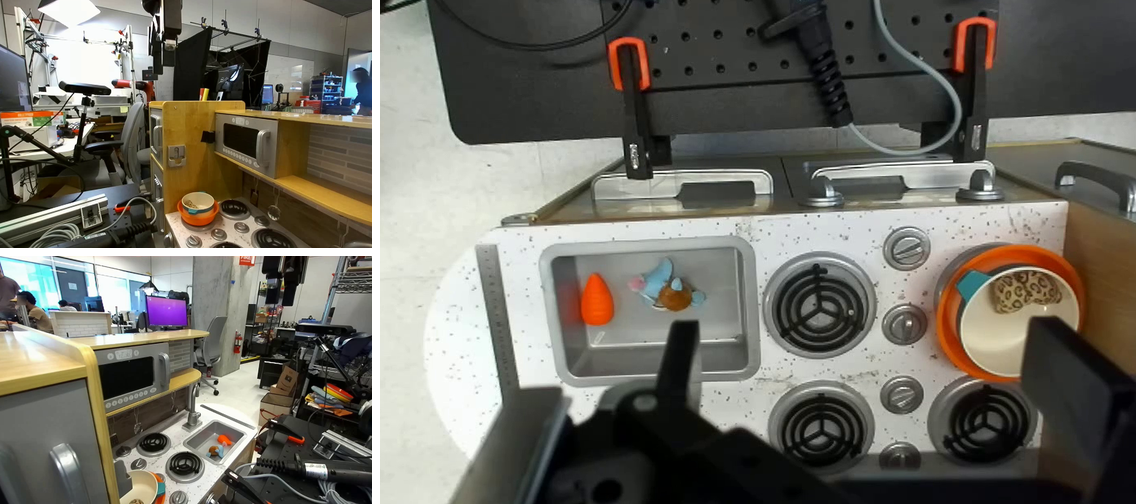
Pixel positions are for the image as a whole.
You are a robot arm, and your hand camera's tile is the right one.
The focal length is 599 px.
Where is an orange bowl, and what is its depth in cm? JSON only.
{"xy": [947, 328], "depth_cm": 66.5}
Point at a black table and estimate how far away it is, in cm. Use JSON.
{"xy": [526, 83], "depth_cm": 54.1}
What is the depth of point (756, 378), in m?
0.769
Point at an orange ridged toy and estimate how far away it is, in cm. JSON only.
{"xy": [595, 300], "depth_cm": 81.0}
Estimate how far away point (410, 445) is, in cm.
148.4
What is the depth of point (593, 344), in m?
0.841
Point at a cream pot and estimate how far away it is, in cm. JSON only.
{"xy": [997, 344], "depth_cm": 67.5}
